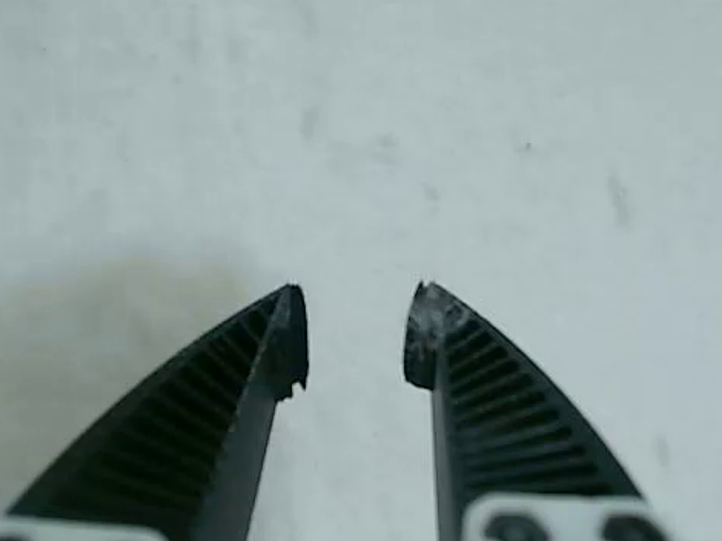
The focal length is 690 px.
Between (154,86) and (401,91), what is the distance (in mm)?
67

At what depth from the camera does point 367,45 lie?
0.192 meters

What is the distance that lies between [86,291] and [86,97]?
0.046 metres

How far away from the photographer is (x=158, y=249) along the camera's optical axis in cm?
16.4

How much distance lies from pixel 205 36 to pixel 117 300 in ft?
0.231

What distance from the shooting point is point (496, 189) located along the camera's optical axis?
200mm

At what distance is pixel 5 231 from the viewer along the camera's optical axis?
15.1cm

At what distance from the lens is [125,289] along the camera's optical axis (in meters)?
0.159

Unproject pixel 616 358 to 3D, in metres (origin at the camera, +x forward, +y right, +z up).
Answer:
(0.205, 0.075, -0.026)

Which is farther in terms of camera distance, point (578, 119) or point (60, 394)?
point (578, 119)

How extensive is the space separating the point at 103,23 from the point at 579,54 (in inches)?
5.58

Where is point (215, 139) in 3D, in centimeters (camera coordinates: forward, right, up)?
(17.1, -3.6, 3.3)

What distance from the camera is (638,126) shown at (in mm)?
220

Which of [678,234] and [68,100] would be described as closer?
[68,100]

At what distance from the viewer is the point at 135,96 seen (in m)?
0.166

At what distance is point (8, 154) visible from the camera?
154mm

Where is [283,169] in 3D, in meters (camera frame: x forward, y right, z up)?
(0.177, -0.020, 0.026)

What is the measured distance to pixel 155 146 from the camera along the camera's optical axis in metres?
0.166

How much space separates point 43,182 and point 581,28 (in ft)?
0.544
